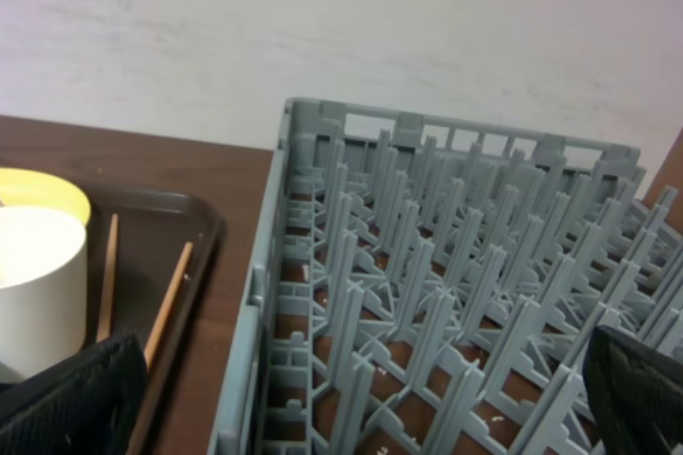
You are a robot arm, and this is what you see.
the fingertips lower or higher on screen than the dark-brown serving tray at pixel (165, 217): Lower.
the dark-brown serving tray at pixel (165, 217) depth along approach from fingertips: 31 cm.
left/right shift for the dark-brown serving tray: Left: 19 cm.
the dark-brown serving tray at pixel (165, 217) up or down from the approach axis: Down.
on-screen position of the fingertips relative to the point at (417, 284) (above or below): Below.
